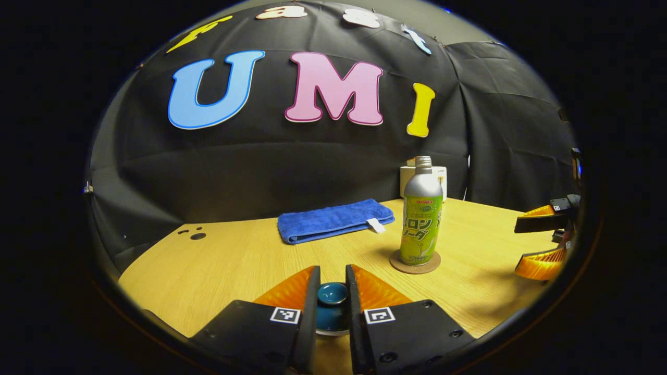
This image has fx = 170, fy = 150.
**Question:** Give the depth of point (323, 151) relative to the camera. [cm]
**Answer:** 55.0 cm

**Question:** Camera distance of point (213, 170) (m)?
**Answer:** 0.419 m

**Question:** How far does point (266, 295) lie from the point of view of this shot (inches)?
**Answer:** 3.1 in

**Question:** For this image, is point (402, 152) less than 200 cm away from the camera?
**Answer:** Yes

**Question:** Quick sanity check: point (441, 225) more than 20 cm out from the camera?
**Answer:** Yes

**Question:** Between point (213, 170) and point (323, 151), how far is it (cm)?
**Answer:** 37.6 cm

